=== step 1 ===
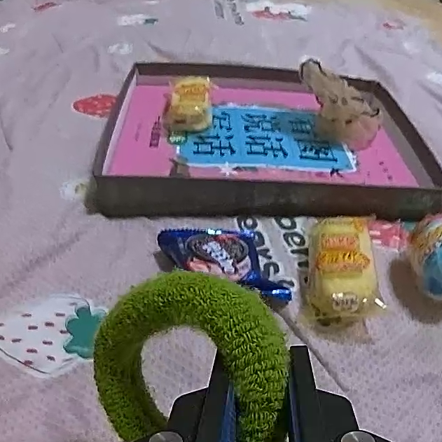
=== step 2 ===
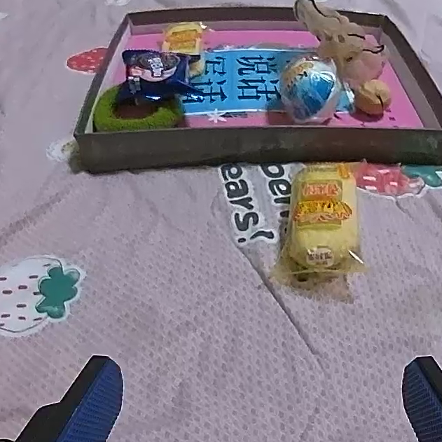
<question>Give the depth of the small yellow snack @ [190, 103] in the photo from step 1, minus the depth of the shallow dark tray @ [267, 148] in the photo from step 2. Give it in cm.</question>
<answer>9.3</answer>
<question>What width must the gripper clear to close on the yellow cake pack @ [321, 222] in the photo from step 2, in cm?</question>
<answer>4.1</answer>
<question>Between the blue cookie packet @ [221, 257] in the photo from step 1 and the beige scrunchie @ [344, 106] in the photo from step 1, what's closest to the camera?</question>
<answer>blue cookie packet</answer>
